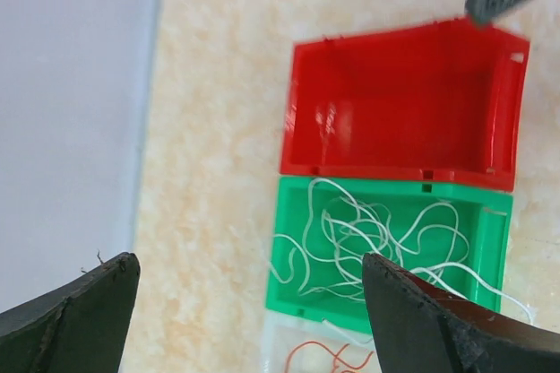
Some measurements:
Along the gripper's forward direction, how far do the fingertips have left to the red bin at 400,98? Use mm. 243 mm.
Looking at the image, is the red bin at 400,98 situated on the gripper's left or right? Easy: right.
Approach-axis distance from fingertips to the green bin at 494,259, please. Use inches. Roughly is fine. 3 in ahead.
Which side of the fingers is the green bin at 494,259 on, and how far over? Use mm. I'd say 189 mm to the right.
